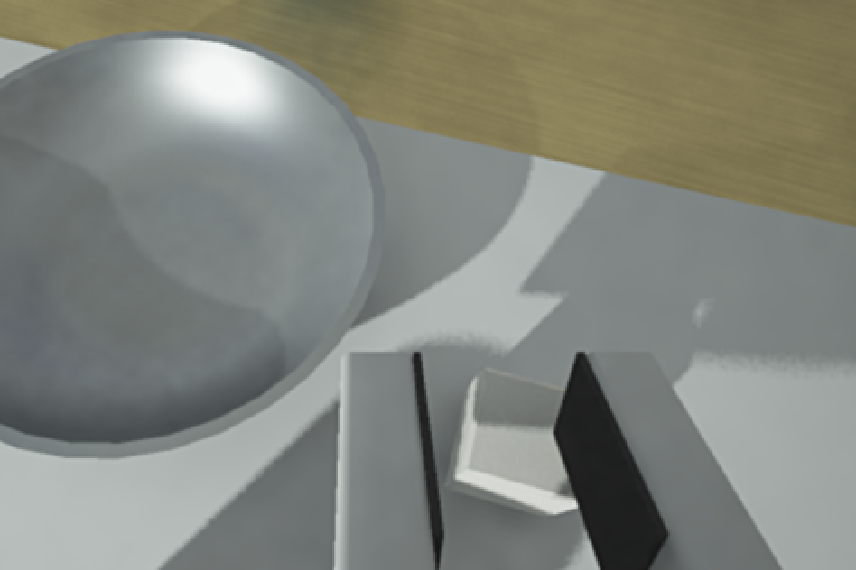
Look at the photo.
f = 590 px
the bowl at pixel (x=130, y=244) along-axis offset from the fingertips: 2.3 inches
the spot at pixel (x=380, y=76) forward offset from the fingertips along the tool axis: 4.8 inches
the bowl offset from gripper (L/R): left 3.4 inches
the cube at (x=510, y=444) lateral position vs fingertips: right 0.2 inches
